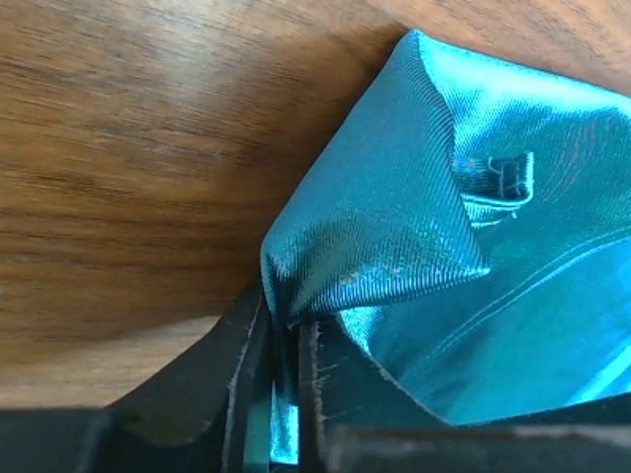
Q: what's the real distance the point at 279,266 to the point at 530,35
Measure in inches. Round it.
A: 3 in
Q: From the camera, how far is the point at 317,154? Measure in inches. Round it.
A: Its depth is about 5 in.
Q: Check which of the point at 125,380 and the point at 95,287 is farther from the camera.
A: The point at 95,287, it's more distant.
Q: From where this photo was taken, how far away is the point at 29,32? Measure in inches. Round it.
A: I'd say 4 in.
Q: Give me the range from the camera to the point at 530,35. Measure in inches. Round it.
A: 6 in.
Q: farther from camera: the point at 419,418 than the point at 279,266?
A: No.
